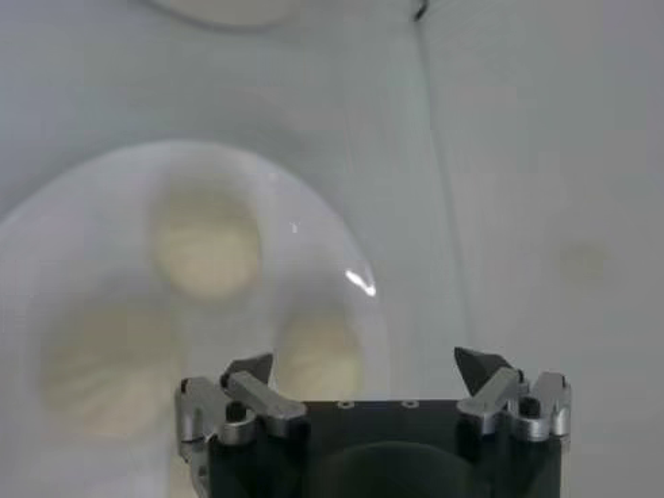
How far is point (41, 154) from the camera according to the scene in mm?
292

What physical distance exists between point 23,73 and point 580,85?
0.466 metres

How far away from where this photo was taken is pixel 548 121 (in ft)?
1.458

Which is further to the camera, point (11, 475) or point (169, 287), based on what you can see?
point (169, 287)

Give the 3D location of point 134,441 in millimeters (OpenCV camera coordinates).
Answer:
(-126, 123, 286)

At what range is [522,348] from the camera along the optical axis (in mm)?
465

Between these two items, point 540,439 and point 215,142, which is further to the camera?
point 215,142

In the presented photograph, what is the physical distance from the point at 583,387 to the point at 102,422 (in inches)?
16.35

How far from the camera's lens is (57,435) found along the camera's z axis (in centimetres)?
26.1

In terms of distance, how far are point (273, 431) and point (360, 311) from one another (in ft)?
0.860

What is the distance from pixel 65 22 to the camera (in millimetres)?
319

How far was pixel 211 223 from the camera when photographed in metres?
0.341

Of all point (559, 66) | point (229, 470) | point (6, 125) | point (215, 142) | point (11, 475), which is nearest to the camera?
point (229, 470)

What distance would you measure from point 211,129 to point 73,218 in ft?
0.437

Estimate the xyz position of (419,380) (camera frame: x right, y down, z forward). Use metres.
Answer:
(0.088, 0.131, 0.437)

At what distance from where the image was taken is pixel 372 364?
41.1cm

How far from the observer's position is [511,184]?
0.473 metres

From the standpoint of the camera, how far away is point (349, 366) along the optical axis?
0.399 m

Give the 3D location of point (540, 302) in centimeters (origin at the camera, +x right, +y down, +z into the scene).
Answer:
(21.7, 5.5, 45.1)

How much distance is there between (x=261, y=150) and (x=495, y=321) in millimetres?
312

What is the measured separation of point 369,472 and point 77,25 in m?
0.356

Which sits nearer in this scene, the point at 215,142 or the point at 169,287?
the point at 169,287

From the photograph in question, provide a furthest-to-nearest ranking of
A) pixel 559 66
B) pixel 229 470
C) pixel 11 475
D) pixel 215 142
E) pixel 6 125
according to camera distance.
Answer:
1. pixel 559 66
2. pixel 215 142
3. pixel 6 125
4. pixel 11 475
5. pixel 229 470
